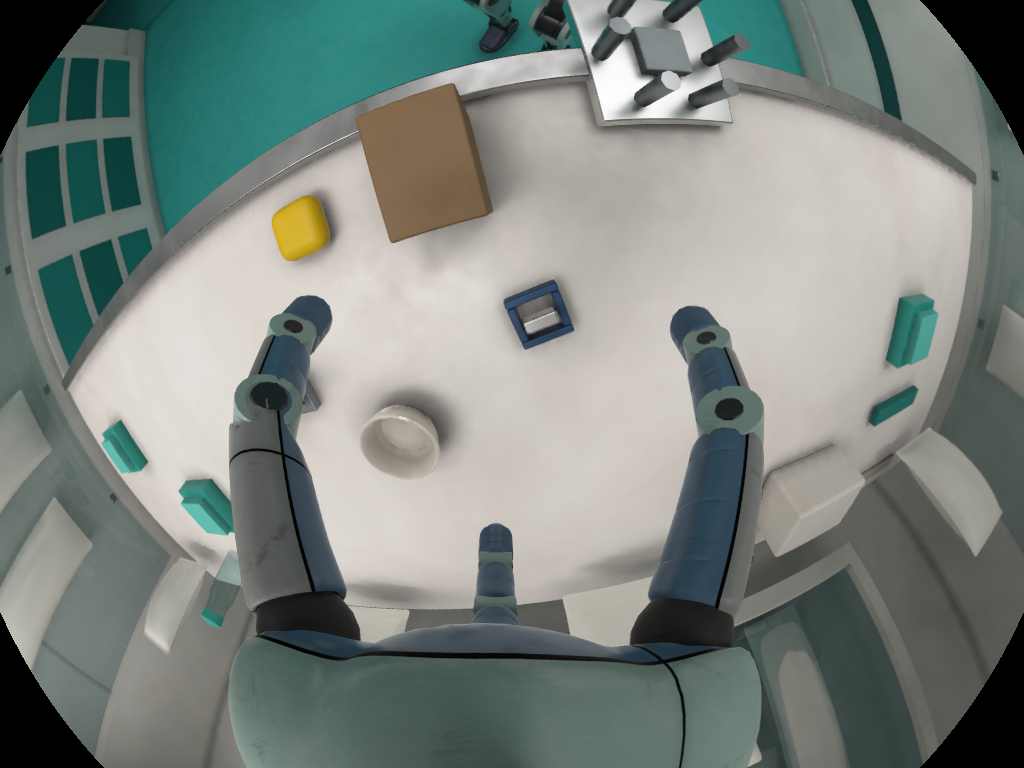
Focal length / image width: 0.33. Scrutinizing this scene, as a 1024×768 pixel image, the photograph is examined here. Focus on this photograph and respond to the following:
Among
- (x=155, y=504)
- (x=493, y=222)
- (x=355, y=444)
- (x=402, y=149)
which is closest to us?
(x=402, y=149)

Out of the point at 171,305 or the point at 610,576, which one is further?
the point at 610,576

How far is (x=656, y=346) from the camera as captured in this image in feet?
1.071

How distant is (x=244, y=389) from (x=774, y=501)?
64.6 centimetres

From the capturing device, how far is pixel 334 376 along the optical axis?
1.105 feet

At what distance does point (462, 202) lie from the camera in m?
0.178

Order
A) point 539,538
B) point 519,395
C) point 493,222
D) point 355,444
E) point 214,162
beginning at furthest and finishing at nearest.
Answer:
point 214,162, point 539,538, point 355,444, point 519,395, point 493,222

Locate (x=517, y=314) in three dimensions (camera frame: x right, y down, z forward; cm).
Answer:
(0.5, -6.1, 29.4)

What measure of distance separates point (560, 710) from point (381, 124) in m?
0.238

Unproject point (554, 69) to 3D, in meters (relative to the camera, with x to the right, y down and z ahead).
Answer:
(0.034, -0.249, 0.184)

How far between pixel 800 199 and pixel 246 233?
0.594 meters

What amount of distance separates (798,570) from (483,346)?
4.443ft

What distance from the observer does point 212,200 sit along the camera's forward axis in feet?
0.695

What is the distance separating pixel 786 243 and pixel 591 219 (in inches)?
9.19

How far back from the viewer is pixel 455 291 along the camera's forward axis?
0.970 feet

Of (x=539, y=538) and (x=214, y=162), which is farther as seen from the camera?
(x=214, y=162)

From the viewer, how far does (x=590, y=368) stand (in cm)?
33.8

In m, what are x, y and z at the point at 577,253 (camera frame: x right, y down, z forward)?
(0.058, -0.115, 0.280)

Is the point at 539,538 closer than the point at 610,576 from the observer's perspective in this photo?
Yes

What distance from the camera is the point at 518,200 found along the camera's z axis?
0.256 meters

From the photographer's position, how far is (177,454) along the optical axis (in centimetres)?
41.1

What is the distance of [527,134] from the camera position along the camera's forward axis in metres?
0.226

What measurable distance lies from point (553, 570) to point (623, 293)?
1.608ft
